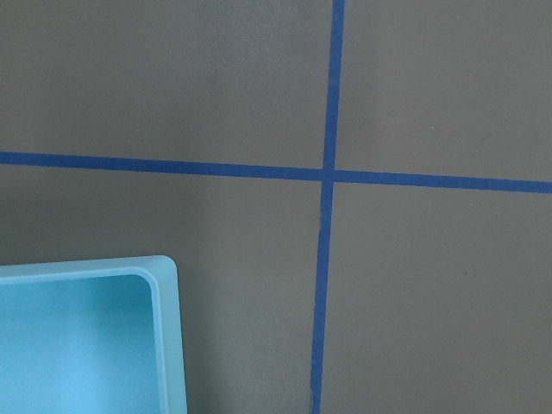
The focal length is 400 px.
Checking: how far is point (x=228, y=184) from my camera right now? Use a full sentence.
The depth at point (x=228, y=184) is 13.1 inches.
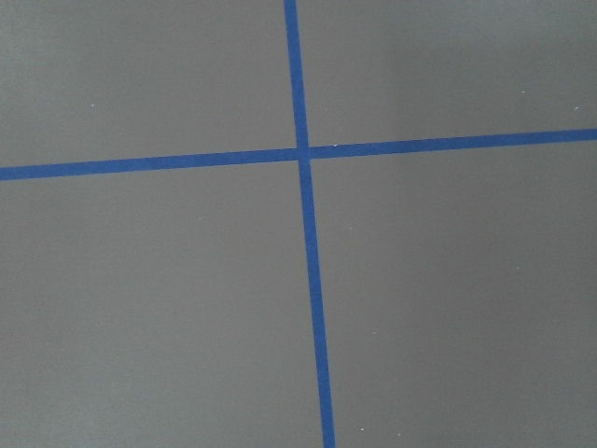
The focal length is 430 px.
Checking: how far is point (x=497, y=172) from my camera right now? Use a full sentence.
The depth at point (x=497, y=172) is 14.8 inches.
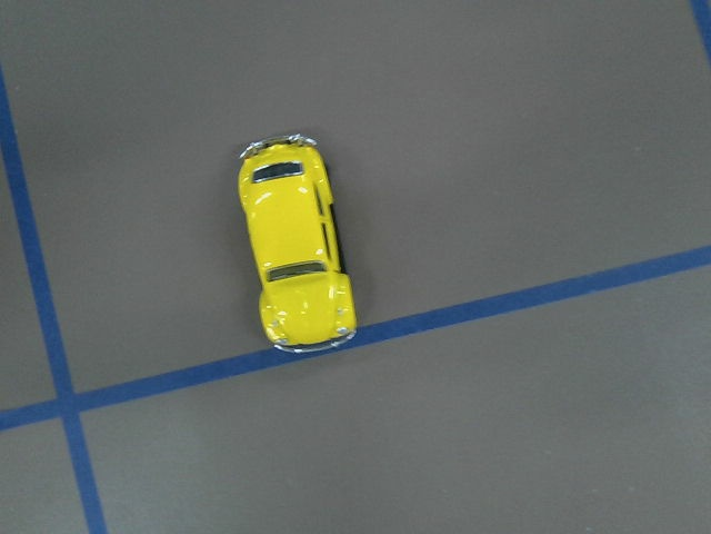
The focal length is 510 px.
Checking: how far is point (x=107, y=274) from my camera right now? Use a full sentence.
The depth at point (x=107, y=274) is 10.8 inches.
